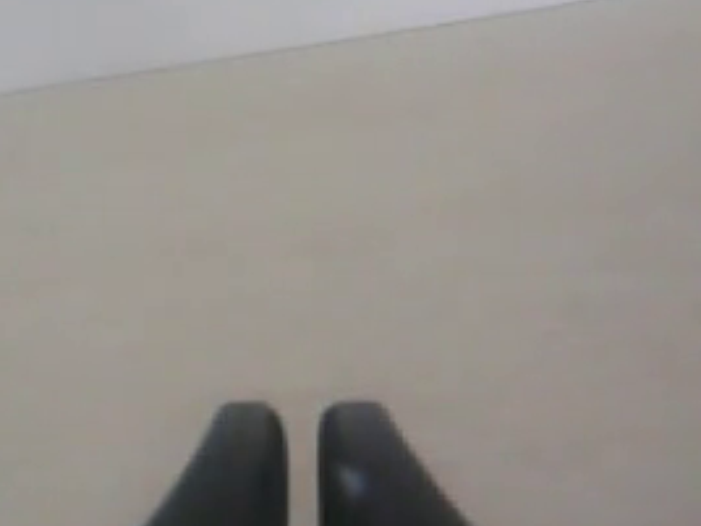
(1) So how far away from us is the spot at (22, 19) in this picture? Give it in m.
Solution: 0.704
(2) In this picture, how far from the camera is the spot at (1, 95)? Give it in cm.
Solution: 72.9
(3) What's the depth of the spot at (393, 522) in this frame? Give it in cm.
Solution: 9.6
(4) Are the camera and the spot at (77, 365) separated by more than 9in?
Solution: Yes
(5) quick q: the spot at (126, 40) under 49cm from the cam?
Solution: No
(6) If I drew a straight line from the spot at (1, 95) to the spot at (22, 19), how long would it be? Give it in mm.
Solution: 50
